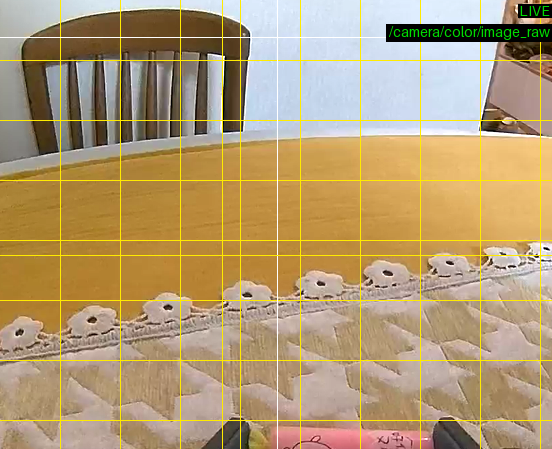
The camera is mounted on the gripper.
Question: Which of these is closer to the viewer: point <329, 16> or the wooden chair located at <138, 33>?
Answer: wooden chair located at <138, 33>

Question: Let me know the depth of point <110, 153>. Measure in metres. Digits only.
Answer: 0.358

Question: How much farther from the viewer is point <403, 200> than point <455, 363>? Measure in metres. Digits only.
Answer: 0.114

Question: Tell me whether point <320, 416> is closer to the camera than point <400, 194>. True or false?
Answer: True

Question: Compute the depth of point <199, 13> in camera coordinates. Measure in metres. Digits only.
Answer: 0.824

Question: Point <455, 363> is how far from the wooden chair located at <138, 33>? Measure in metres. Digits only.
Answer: 0.844

